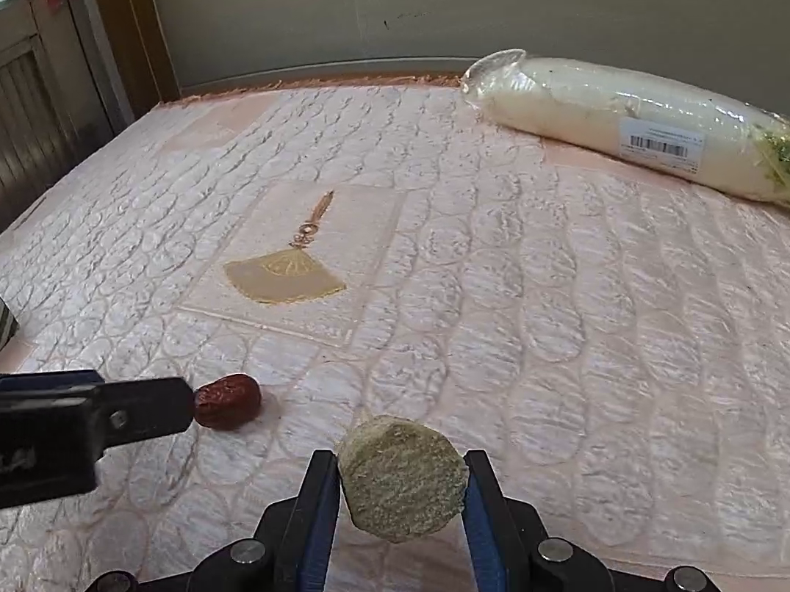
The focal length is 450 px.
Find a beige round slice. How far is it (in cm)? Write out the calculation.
Location: (406, 479)
Edges: (386, 415), (422, 535)
Span in the image = √((422 − 386)² + (535 − 415)²) = 125 px
Real span ≈ 3.2 cm
Depth = focal length × real span ÷ span in the image = 450 × 3.2 ÷ 125 = 11.5 cm
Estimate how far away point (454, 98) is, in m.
0.380
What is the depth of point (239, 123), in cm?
40.7
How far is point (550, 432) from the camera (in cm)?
15.4
